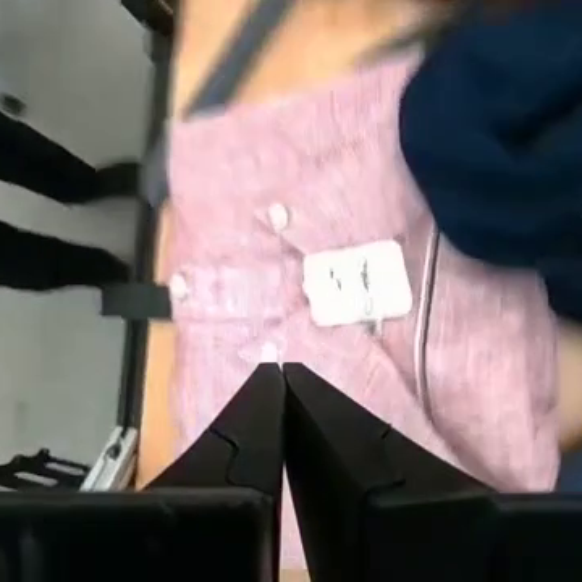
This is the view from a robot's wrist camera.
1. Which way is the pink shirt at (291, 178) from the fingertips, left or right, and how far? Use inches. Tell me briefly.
Something like 1.2 inches to the right.
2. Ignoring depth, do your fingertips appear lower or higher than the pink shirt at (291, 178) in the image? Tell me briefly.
The fingertips are lower in the image.
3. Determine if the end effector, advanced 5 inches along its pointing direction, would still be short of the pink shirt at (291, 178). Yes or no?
Yes
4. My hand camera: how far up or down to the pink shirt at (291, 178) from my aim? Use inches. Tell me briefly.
0.3 inches up.
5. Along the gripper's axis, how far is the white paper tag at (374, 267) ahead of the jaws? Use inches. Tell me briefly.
Approx. 7.0 inches.
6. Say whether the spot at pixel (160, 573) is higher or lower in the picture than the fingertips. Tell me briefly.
The spot at pixel (160, 573) is lower in the picture.
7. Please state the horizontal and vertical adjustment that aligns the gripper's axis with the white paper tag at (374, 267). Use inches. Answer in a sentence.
Move the gripper 2.8 inches to the right and 1.2 inches down.
